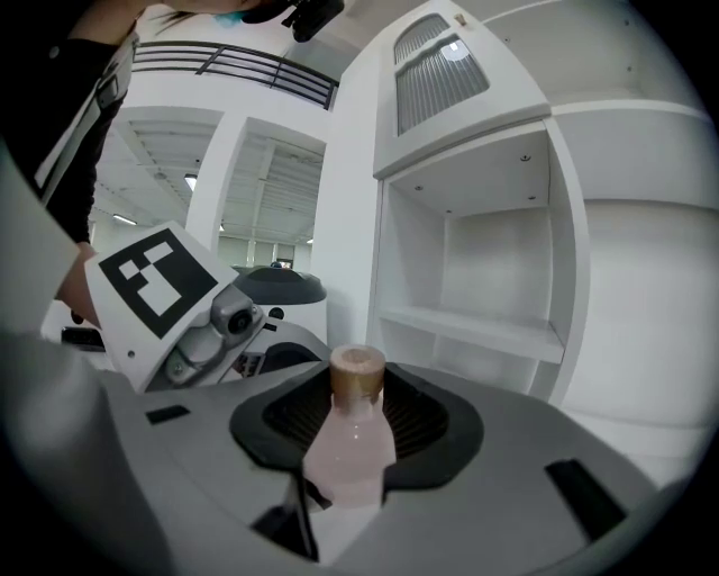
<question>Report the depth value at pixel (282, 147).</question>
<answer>I'd say 153.1 cm.</answer>
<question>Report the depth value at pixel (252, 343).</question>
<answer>I'd say 11.0 cm.</answer>
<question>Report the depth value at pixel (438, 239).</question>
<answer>I'd say 40.0 cm.</answer>
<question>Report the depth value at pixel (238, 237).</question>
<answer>I'd say 459.1 cm.</answer>
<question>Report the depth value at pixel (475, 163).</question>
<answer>I'd say 18.9 cm.</answer>
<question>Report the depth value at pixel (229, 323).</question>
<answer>I'd say 9.1 cm.</answer>
